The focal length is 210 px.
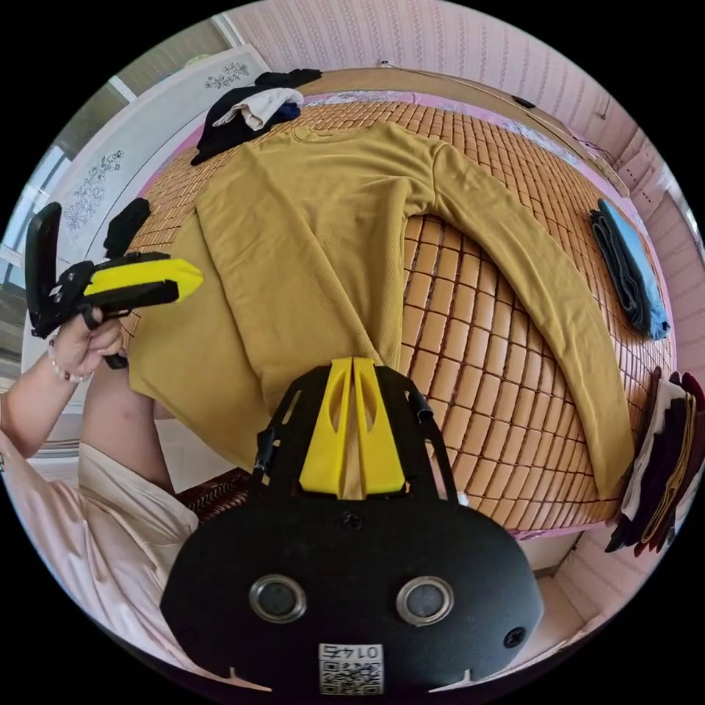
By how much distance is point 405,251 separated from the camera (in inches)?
7.98

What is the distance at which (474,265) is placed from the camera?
7.50 inches

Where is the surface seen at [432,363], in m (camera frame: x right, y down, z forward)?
(0.075, 0.004, 0.185)

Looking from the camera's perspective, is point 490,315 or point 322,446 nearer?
point 322,446

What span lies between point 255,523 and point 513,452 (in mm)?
234

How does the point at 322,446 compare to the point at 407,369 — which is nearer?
the point at 322,446

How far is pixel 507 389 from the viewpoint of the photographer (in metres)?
0.172

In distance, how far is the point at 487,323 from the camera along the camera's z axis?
0.598 feet

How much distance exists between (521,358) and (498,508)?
0.544ft

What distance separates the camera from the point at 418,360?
0.187 metres

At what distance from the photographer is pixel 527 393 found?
0.167 meters

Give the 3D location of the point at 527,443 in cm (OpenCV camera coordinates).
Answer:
(18.5, 8.9, 16.0)

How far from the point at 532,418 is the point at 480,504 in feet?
0.348

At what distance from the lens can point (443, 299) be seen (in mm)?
192

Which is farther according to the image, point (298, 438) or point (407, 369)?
point (407, 369)

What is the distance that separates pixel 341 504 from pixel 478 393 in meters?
0.178

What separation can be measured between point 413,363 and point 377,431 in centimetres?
12.5

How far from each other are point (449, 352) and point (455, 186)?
0.750 feet

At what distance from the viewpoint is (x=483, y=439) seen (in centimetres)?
16.9

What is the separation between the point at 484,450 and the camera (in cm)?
16.7

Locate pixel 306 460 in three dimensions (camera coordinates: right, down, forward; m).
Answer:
(-0.016, 0.035, 0.065)
